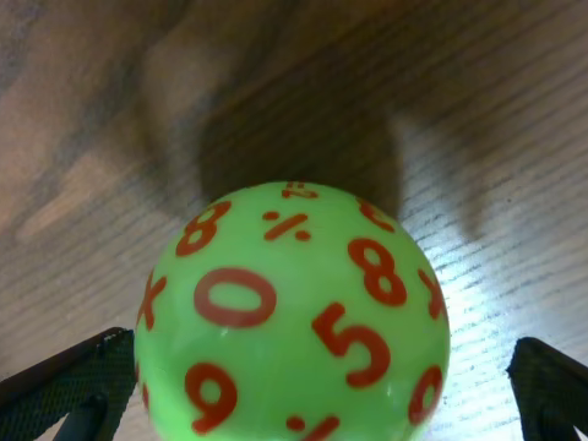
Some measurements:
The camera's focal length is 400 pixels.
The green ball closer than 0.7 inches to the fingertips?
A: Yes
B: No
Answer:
B
